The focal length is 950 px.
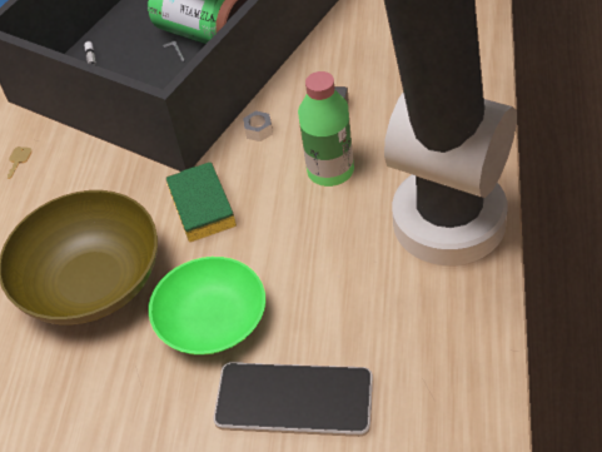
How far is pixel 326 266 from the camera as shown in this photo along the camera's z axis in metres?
1.013

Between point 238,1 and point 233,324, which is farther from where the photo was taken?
point 238,1

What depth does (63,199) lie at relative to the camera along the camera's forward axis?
1053 millimetres

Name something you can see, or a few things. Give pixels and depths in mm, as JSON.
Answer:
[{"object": "bowl", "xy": [207, 304], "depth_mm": 992}, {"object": "key", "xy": [18, 158], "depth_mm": 1169}, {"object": "phone", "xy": [294, 398], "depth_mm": 905}, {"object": "bottle", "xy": [326, 132], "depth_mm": 1019}]

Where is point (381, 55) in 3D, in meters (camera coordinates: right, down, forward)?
(0.100, -0.214, 1.218)

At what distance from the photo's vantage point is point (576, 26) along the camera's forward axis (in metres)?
2.502

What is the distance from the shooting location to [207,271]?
1.006 m

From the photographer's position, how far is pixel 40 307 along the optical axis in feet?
3.280

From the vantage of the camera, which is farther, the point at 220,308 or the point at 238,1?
the point at 238,1

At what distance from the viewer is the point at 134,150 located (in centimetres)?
115.1

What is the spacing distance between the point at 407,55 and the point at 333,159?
28.4 centimetres

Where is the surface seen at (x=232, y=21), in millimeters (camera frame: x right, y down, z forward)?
(-80, -235, 1103)

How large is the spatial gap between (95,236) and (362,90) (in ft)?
1.220

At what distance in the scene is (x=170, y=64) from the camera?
4.101ft

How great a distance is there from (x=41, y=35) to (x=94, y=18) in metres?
0.102

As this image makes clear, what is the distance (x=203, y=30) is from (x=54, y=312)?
1.400 ft

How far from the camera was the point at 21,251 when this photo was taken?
103.5 cm
